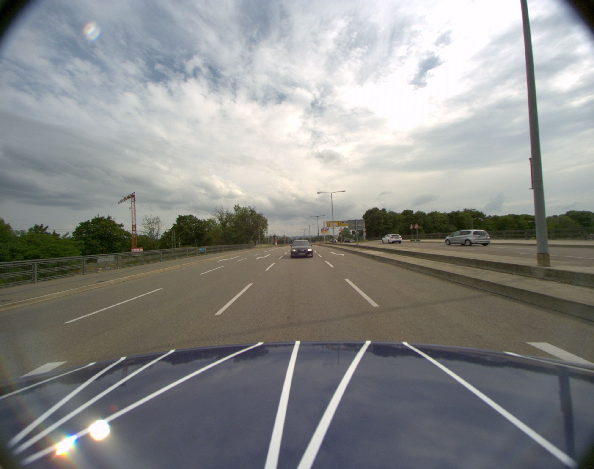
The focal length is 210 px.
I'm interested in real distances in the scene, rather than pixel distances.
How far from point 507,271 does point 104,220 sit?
84.4 meters

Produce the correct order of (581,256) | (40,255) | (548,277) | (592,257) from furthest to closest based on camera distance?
(40,255), (581,256), (592,257), (548,277)

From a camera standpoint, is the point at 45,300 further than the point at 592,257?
No

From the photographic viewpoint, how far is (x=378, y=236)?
75872 mm

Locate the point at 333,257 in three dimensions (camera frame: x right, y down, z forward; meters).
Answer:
(2.87, 1.70, 16.87)

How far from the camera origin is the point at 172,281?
969 cm

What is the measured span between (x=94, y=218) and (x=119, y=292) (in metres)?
74.2

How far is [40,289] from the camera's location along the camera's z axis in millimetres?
8531

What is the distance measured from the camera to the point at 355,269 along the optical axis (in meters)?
10.4

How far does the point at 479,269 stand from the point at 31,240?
244ft

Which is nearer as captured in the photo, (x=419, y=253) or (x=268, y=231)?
(x=419, y=253)

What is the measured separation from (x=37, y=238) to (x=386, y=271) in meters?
71.8

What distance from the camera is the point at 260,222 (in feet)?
157

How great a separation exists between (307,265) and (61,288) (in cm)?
1103

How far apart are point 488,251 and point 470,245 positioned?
723 cm

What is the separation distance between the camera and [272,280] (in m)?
8.39

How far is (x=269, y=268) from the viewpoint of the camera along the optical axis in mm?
11626

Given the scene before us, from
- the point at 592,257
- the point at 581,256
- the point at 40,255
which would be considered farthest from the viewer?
the point at 40,255

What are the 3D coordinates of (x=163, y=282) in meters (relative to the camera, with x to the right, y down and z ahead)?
(-6.23, 2.10, 9.64)

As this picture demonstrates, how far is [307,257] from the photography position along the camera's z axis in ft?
60.1

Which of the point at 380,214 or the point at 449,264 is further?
the point at 380,214

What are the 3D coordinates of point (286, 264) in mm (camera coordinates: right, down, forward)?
(-761, 1755, 13384)

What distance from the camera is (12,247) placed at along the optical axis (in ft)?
131
